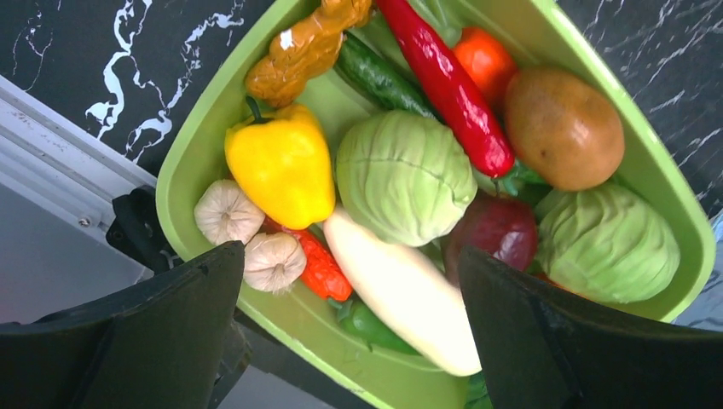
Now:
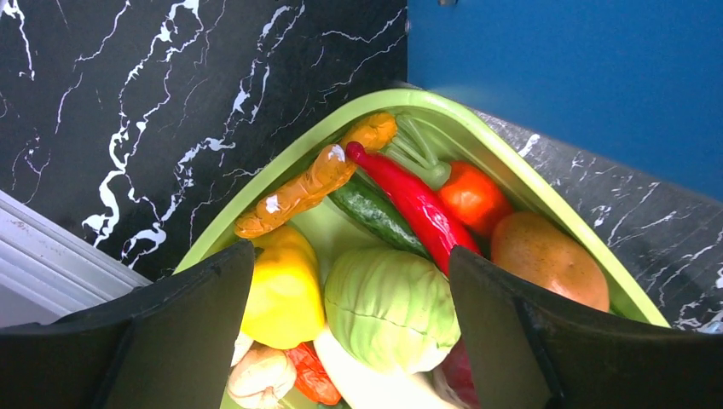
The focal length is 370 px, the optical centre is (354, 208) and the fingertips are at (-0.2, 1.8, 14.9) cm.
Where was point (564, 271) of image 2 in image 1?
[581, 103]
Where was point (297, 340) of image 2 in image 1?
[307, 216]
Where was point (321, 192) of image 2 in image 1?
[335, 27]
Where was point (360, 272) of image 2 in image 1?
[373, 123]
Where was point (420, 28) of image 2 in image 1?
out of view
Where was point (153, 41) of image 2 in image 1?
out of view
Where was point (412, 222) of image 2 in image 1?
[423, 79]
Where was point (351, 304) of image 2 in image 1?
[366, 153]
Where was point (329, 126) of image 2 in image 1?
out of view
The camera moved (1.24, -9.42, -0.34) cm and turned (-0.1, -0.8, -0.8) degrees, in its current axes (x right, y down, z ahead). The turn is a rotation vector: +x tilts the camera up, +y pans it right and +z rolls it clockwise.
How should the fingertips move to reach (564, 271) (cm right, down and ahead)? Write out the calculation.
Match in image 1: (581, 103)
Lens distortion: small
Without the rotation = (581, 103) rotated by (0.1, 0.8, 0.8) degrees = (590, 105)
Shift in y = 105 − 271 = -166 px
Pixels from centre = 105 − 208 = -103 px
Depth = (focal length × move down − pixels from centre × move ahead) / shift = (370 × (-9.42) − (-103) × (-0.34)) / (-166) = (-3485.4 − 35.02) / (-166) = -3520.42 / (-166) = 21.2 cm
Right of the camera ≈ 12.2 cm
Down from the camera ≈ 3.7 cm
Offset = (right, down, depth) − fingertips = (12.2, 3.7, 21.2) − (-0.2, 1.8, 14.9) = (12.4, 1.9, 6.3) cm
If I closed now, would that point be between the fingertips? no
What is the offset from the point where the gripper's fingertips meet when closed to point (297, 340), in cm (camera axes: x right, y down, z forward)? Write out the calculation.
Match in image 1: (307, 216)
Lens distortion: small
Without the rotation = (307, 216) rotated by (0.1, 0.8, 0.8) degrees = (312, 215)
Shift in y = 215 − 340 = -125 px
Pixels from centre = 215 − 208 = 7 px
Depth = (focal length × move down − pixels from centre × move ahead) / shift = (370 × (-9.42) − 7 × (-0.34)) / (-125) = (-3485.4 − (-2.38)) / (-125) = -3483.02 / (-125) = 27.9 cm
Right of the camera = (x − centre x) × depth / focal length = (297 − 354) × 27.9 / 370 = -4.3 cm
Down from the camera = (y − centre y) × depth / focal length = (340 − 208) × 27.9 / 370 = 10.0 cm
Offset = (right, down, depth) − fingertips = (-4.3, 10.0, 27.9) − (-0.2, 1.8, 14.9) = (-4.1, 8.2, 13.0) cm
If I closed now, would that point be between the fingertips? no
